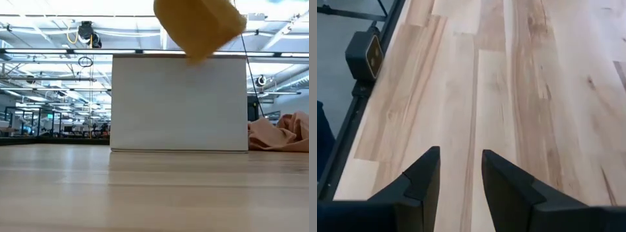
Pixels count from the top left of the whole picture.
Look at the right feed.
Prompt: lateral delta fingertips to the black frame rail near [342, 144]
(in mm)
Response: Left by 124 mm.

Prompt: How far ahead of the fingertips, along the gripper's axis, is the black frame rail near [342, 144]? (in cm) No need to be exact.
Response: Roughly 12 cm.

